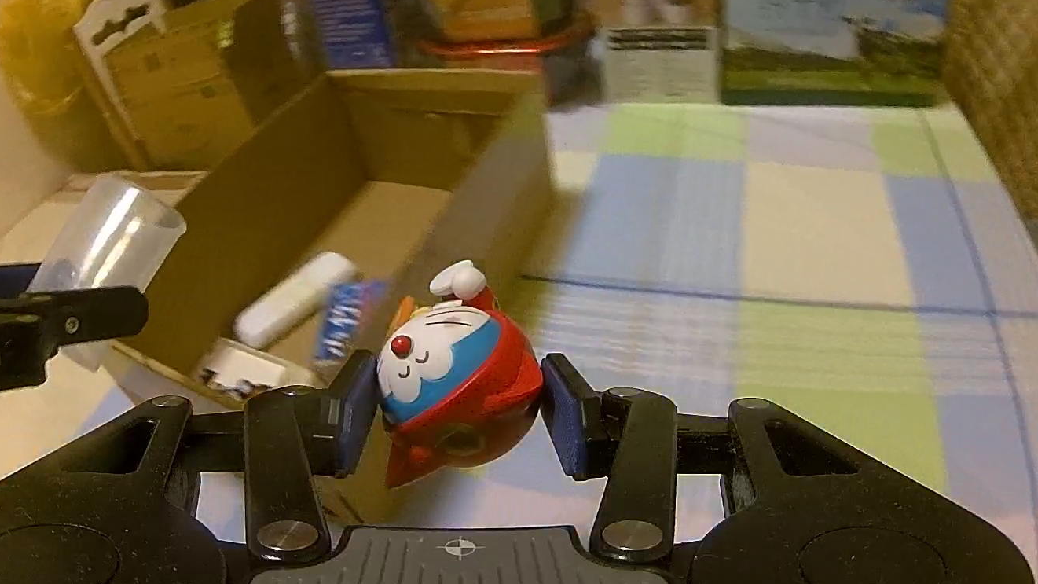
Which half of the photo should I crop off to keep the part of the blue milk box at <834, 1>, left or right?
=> left
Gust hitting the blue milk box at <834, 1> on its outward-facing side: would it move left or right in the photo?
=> left
